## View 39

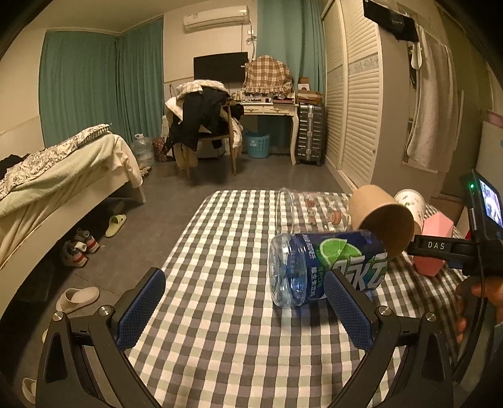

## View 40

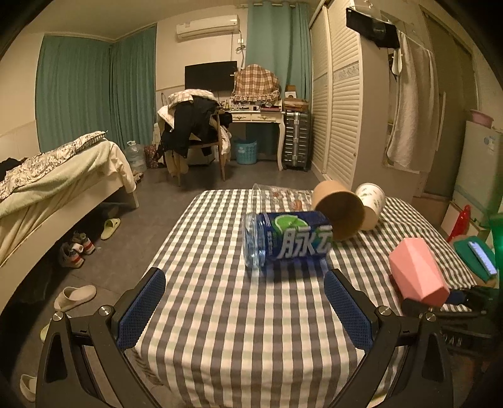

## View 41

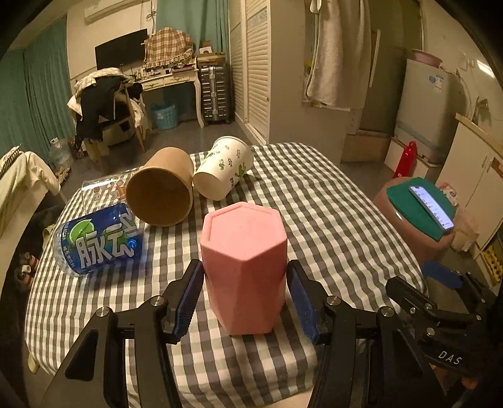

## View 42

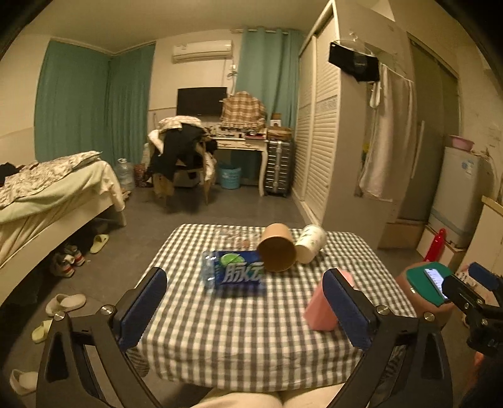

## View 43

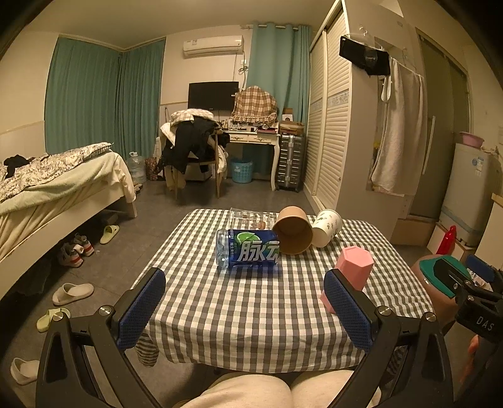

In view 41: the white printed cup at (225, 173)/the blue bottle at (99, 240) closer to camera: blue bottle
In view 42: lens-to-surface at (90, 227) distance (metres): 1.39
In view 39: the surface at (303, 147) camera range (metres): 2.03
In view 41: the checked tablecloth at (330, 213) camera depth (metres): 0.25
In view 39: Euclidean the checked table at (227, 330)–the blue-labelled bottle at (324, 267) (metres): 0.10
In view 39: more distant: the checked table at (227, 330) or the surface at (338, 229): surface at (338, 229)
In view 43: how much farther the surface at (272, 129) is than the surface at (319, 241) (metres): 1.75
